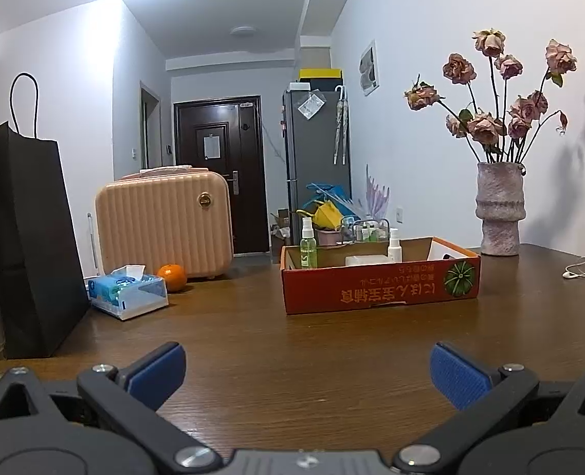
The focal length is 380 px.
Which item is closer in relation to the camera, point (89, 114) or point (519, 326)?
point (519, 326)

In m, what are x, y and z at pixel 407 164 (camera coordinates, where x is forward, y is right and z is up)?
(2.059, 0.642, 0.415)

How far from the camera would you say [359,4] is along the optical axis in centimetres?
255.2

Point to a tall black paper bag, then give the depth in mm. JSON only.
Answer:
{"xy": [18, 242], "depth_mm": 408}

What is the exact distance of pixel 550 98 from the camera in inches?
33.37

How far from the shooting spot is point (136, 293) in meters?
0.604

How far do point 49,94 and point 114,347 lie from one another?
10.160ft

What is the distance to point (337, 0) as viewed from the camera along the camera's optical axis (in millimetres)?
2907

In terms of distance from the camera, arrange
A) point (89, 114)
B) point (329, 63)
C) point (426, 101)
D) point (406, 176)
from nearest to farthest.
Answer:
point (426, 101) → point (406, 176) → point (89, 114) → point (329, 63)

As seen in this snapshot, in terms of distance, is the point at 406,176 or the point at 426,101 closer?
the point at 426,101

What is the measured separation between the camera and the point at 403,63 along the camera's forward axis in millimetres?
1918

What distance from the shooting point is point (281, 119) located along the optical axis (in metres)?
4.959

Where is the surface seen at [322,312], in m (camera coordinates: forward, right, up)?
(0.581, 0.045, -0.115)

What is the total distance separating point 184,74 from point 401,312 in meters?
5.029

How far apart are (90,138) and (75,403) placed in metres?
3.157

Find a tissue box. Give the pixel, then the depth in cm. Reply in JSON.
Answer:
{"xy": [129, 293], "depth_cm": 59.2}

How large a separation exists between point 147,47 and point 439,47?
3.296 metres

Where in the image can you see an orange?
[171, 276]

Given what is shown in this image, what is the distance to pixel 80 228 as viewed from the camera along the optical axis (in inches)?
109.18

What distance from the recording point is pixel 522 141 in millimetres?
793
